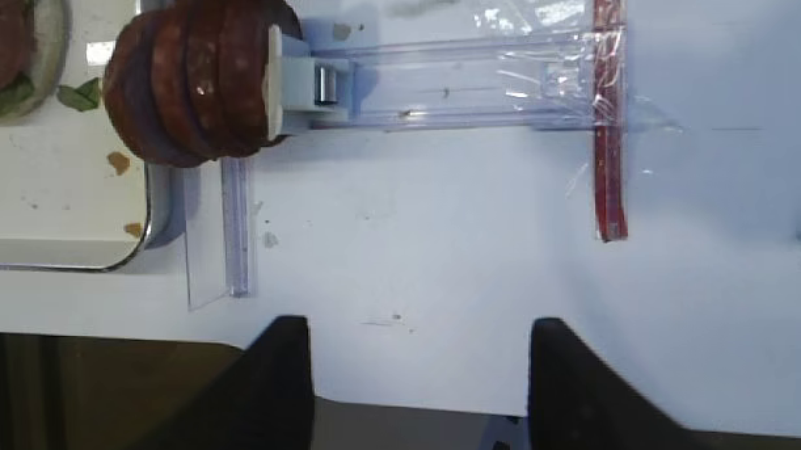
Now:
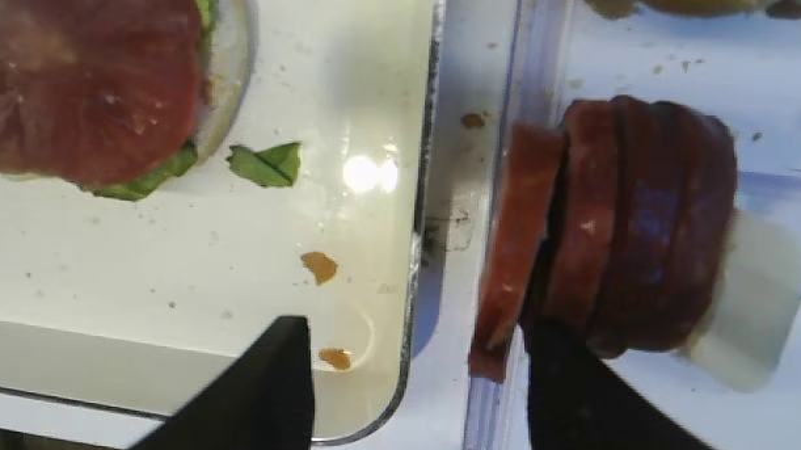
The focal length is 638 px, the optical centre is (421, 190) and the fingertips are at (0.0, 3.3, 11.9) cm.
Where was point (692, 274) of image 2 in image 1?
[236, 66]
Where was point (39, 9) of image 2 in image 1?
out of view
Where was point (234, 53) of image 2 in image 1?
[49, 20]
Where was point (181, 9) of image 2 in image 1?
out of view
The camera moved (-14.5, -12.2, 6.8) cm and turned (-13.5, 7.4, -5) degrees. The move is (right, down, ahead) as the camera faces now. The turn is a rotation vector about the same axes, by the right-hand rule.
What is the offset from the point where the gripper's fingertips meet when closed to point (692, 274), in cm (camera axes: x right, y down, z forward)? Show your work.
In image 1: (236, 66)
Lens distortion: small
Corrected for the turn = (236, 66) rotated by (13.5, -7.4, 5) degrees = (143, -134)
Shift in x = 143 - 692 = -549 px
Pixels from centre = 143 - 421 = -278 px
Depth = (focal length × move right - pixels from centre × move ahead) / shift = (638 × (-14.5) - (-278) × 6.8) / (-549) = (-9251 - (-1890.4)) / (-549) = -7360.6 / (-549) = 13.4 cm
Right of the camera = (x - centre x) × depth / focal length = (692 - 421) × 13.4 / 638 = 5.7 cm
Down from the camera = (y - centre y) × depth / focal length = (274 - 190) × 13.4 / 638 = 1.8 cm
Offset = (right, down, depth) - fingertips = (5.7, 1.8, 13.4) - (0.0, 3.3, 11.9) = (5.7, -1.5, 1.5) cm
Between the fingers? no
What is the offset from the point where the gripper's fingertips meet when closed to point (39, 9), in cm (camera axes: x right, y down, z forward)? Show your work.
In image 1: out of view, so can't triangulate
Estimated depth ≈ 15.4 cm
Right of the camera = (x - centre x) × depth / focal length = (39 - 421) × 15.4 / 638 = -9.2 cm
Down from the camera = (y - centre y) × depth / focal length = (9 - 190) × 15.4 / 638 = -4.4 cm
Offset = (right, down, depth) - fingertips = (-9.2, -4.4, 15.4) - (0.0, 3.3, 11.9) = (-9.2, -7.7, 3.5) cm
Between the fingers? no
